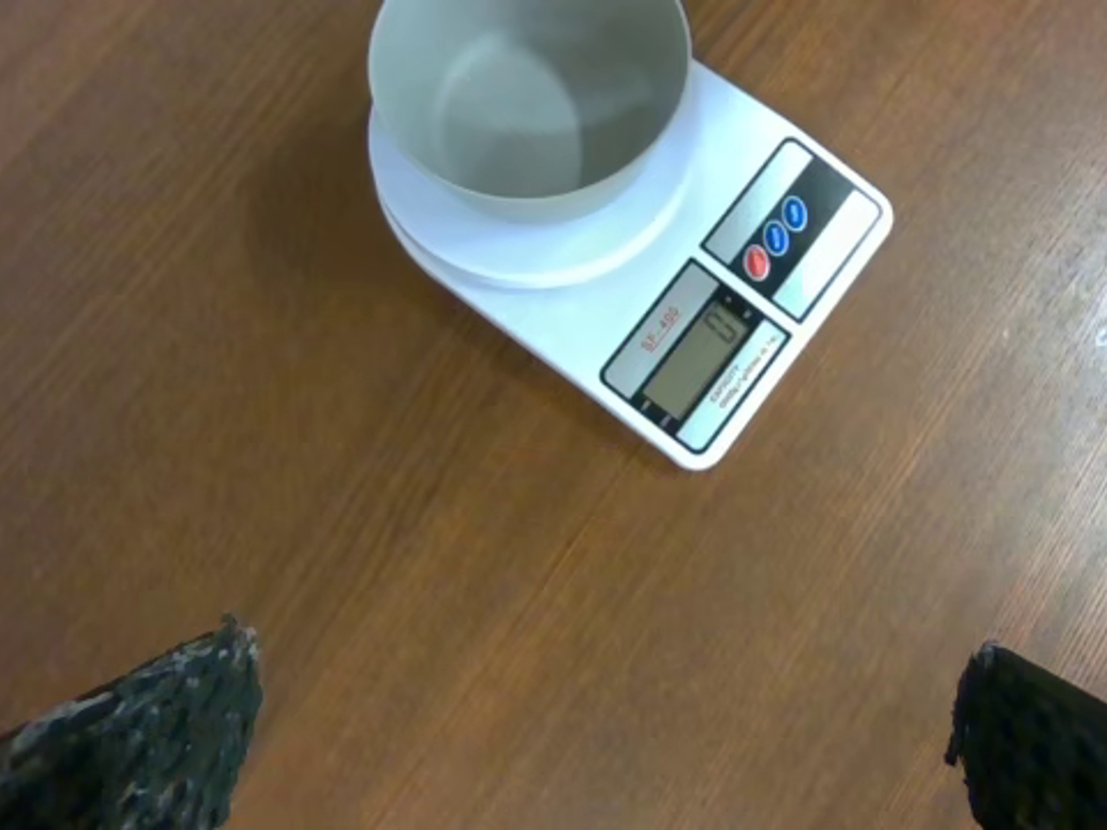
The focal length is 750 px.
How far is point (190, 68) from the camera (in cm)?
37.8
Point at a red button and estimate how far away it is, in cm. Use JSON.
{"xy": [759, 263], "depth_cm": 32.8}
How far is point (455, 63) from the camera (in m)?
0.319
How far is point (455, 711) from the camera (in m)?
0.313
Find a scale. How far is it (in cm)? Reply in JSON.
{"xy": [667, 296], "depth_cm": 32.3}
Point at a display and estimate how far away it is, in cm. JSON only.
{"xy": [681, 379], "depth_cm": 31.9}
